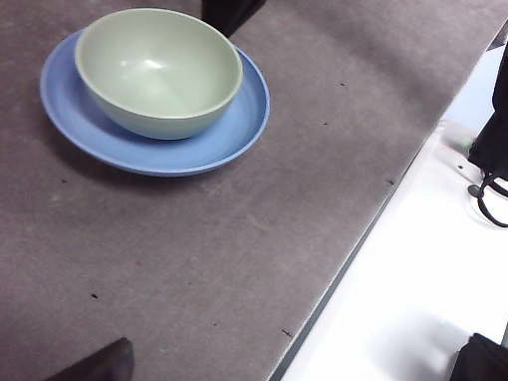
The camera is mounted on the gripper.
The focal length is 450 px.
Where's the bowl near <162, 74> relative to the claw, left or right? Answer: Left.
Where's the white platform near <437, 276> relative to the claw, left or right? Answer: Right.
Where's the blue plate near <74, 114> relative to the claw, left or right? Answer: Left.
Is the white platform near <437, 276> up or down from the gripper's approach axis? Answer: Down.
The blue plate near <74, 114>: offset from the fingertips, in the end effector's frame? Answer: Left: 0.213 m, up: 0.032 m, forward: 0.332 m.
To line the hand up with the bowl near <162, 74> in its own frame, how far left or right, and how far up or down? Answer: Left: 0.143 m, up: 0.067 m.
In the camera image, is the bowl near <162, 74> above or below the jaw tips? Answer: Above.
